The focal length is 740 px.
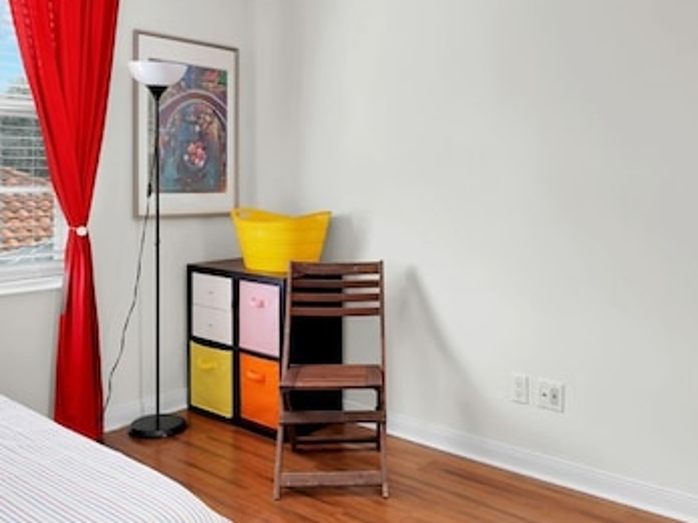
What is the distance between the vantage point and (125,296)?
3.65m

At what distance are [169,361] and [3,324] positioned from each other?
944 mm

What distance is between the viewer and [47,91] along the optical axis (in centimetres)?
316

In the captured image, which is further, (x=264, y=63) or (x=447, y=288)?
(x=264, y=63)

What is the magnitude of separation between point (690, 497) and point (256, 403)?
1.91 metres

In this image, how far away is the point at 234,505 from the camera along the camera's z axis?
2.84 meters

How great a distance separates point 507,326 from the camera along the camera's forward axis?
319 centimetres

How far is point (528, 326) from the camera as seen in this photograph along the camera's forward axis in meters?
3.12

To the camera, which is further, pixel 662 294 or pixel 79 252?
pixel 79 252

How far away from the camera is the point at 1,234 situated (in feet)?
10.6

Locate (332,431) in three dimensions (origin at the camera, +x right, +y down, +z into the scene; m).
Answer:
(-0.08, 0.81, 3.61)

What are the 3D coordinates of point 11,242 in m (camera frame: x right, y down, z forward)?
(-1.48, -0.09, 3.26)

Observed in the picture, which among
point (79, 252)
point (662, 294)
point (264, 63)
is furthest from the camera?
point (264, 63)

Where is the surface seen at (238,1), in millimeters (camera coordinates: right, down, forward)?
(-610, -1439, 4027)

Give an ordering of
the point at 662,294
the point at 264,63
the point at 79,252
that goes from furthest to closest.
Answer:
1. the point at 264,63
2. the point at 79,252
3. the point at 662,294

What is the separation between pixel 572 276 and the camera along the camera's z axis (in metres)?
2.97

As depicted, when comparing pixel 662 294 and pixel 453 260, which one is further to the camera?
pixel 453 260

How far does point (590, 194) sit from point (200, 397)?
2.22 meters

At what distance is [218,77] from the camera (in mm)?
3947

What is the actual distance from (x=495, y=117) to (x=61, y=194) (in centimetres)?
193

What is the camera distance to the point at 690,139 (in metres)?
2.63

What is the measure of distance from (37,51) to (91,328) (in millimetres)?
1226

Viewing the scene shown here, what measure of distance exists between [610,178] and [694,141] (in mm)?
329
